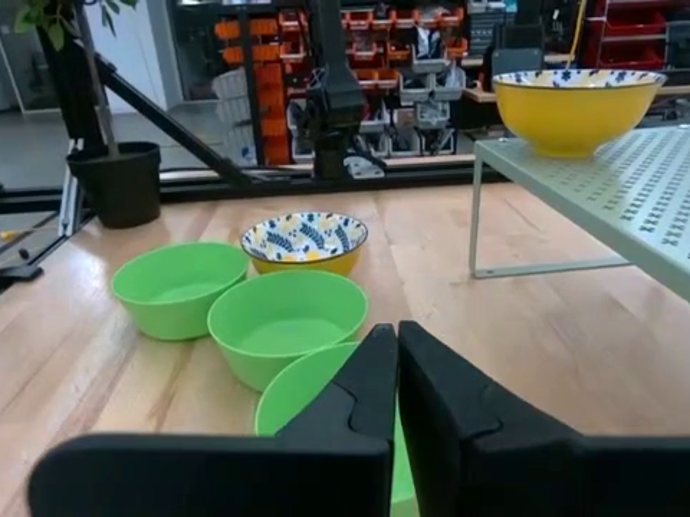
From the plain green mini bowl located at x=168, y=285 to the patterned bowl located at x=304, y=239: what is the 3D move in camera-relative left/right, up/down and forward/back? 13.2 cm to the right, then 4.8 cm up, then 3.7 cm forward
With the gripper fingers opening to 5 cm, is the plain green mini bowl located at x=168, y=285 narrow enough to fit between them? No
